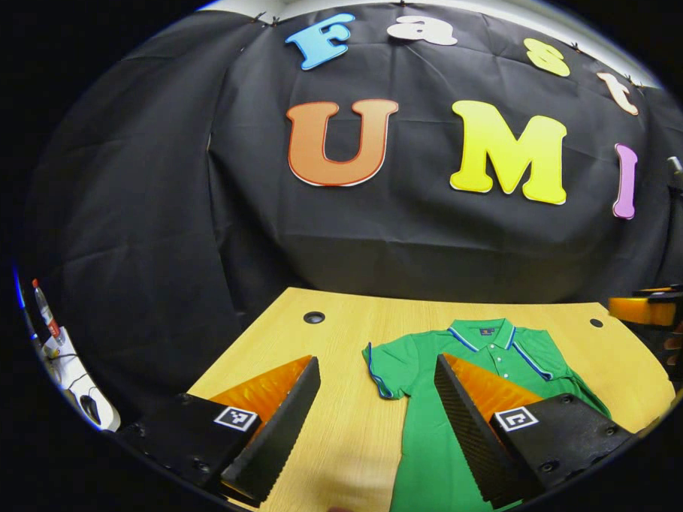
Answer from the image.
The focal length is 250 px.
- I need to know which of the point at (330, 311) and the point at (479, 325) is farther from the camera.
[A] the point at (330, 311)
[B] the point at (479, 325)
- [A]
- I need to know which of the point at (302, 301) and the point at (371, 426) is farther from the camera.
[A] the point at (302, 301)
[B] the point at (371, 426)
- [A]
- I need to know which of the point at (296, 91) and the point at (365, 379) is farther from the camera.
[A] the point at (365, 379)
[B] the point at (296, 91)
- [B]
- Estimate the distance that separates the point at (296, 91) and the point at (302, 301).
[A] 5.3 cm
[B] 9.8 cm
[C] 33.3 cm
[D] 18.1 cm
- [C]
